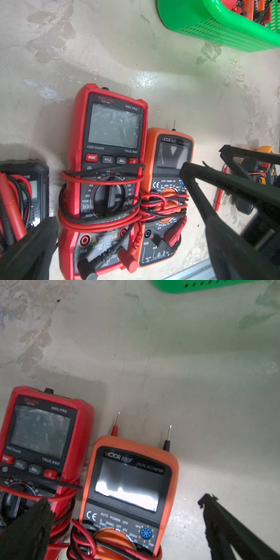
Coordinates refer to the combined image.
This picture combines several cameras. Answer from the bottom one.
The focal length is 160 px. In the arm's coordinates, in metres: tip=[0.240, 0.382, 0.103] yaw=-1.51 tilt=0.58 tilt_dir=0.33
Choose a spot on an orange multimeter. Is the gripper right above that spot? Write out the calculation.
Orange multimeter: at (130, 481)
Going straight down, the gripper lands at: (135, 485)
Error right in the picture ~ -0.005 m
Error up in the picture ~ 0.003 m
Picture right, in the arm's axes = (cos(yaw), sin(yaw)) = (cos(-1.51), sin(-1.51)) = (0.061, -0.998)
Picture up, in the arm's axes = (-sin(yaw), cos(yaw)) = (0.998, 0.061)
Move = error right * picture right + error up * picture up = -0.005 * (0.061, -0.998) + 0.003 * (0.998, 0.061) = (0.003, 0.005) m
Goal = tip + move = (0.240, 0.382) + (0.003, 0.005) = (0.243, 0.387) m
Length of the move = sqrt(0.003**2 + 0.005**2) = 0.006 m
Lined up (within 0.02 m)? 0.006 < 0.02, so yes
